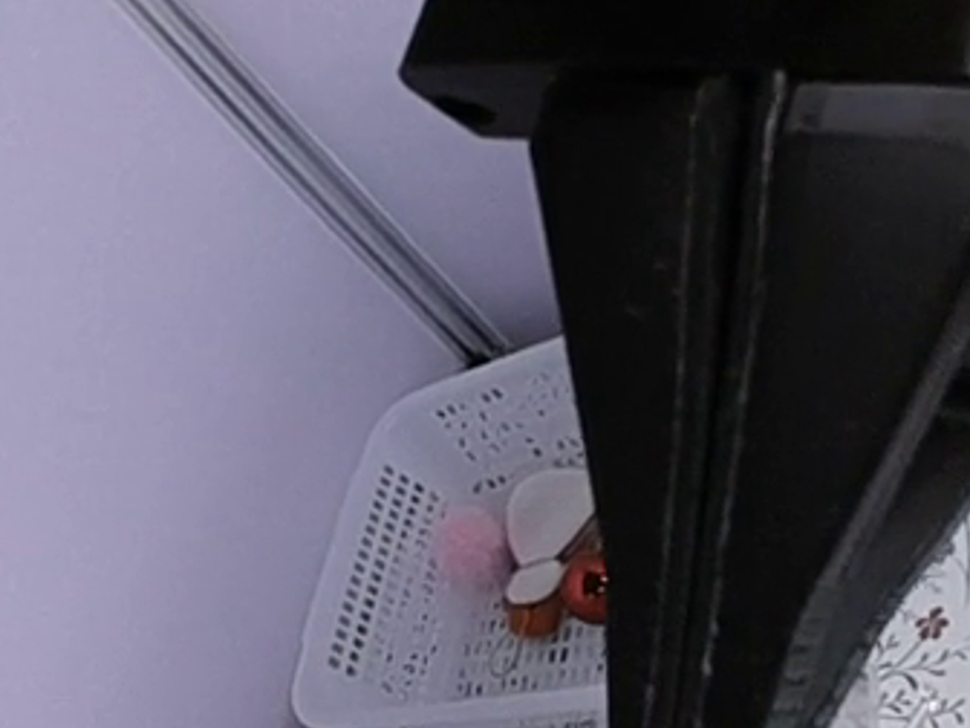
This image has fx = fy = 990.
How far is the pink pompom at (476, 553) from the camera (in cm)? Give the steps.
True size: about 5.9 cm
Edge pixels: (476, 507), (476, 590)
Size in pixels = 590 - 507 = 83 px
Depth = focal length * true size / size in pixels = 990 * 5.9 / 83 = 70.4 cm
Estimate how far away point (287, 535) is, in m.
0.744
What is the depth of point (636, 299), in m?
0.089
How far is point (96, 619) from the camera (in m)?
0.597
